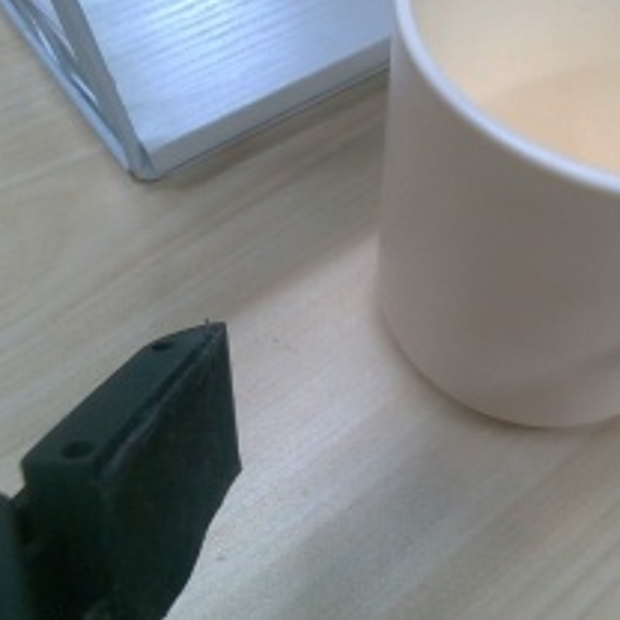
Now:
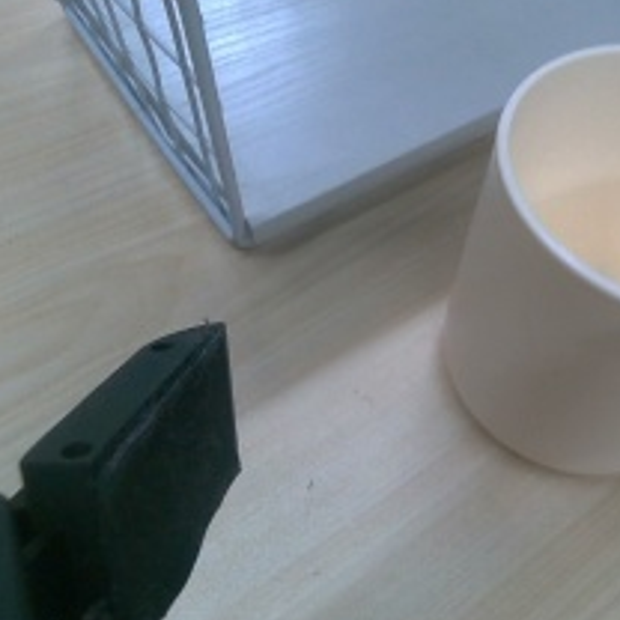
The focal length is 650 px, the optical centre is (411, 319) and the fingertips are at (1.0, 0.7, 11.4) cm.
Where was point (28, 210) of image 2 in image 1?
out of view
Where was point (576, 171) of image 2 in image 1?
[522, 59]
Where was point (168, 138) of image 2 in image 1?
[55, 59]
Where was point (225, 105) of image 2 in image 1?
[122, 17]
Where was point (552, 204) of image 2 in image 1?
[499, 105]
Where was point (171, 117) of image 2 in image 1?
[56, 35]
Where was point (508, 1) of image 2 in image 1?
out of view
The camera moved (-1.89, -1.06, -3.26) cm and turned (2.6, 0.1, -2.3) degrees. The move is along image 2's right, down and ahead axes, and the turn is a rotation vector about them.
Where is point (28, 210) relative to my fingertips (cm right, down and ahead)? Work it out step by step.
In image 1: out of view, so can't triangulate
Estimated depth ≈ 22.7 cm
Right of the camera ≈ -13.5 cm
Down from the camera ≈ -3.9 cm
From the fingertips = (right, down, depth) − fingertips = (-13.5, -3.9, 22.7) − (1.0, 0.7, 11.4) = (-14.5, -4.6, 11.3) cm
If I closed now, would that point be between the fingertips? no
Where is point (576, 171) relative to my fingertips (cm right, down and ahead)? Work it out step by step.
In image 1: (522, 59)
Lens distortion: small
Without the rotation = (522, 59) rotated by (-2.6, -0.1, 2.3) degrees = (529, 97)
Parallax in y = 97 − 171 = -74 px
Pixels from centre = 97 − 319 = -222 px
Depth = (focal length × move down − pixels from centre × move ahead) / parallax = (650 × (-1.06) − (-222) × (-3.26)) / (-74) = (-689 − 723.72) / (-74) = -1412.72 / (-74) = 19.1 cm
Right of the camera = (x − centre x) × depth / focal length = (576 − 411) × 19.1 / 650 = 4.8 cm
Down from the camera = (y − centre y) × depth / focal length = (171 − 319) × 19.1 / 650 = -4.3 cm
From the fingertips = (right, down, depth) − fingertips = (4.8, -4.3, 19.1) − (1.0, 0.7, 11.4) = (3.8, -5.0, 7.7) cm
If I closed now, would that point be between the fingertips? no
